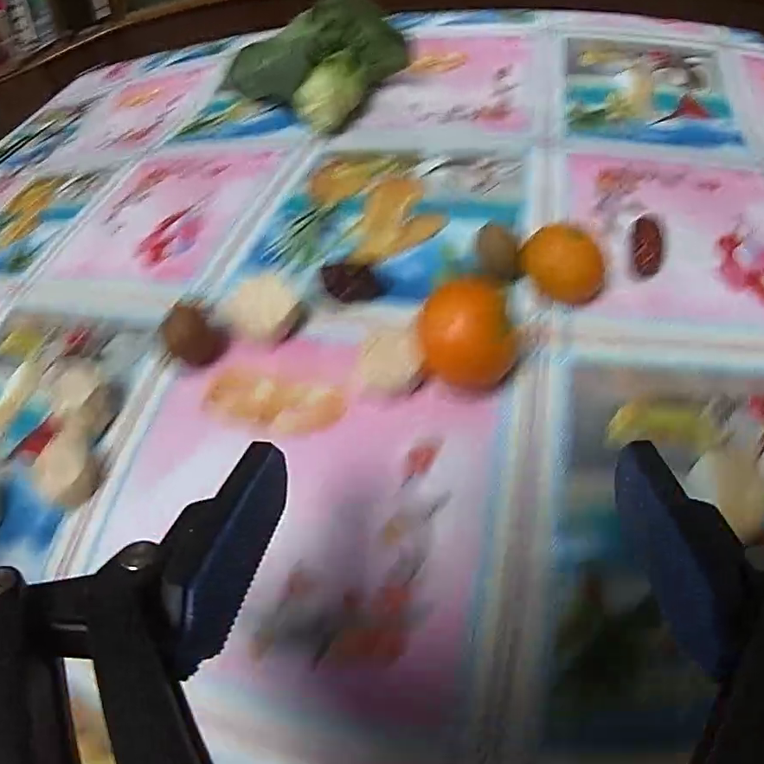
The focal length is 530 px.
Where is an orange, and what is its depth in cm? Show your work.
Position in the image: (465, 333)
Edge pixels: (452, 280), (482, 390)
Apparent span = sqrt((482 - 452)**2 + (390 - 280)**2) = 114 px
Real span ~ 3.4 cm
Depth = focal length * real span / apparent span = 530 * 3.4 / 114 = 15.8 cm
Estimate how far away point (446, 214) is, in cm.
24.3
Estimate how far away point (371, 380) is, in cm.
16.7
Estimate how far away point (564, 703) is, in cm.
10.2
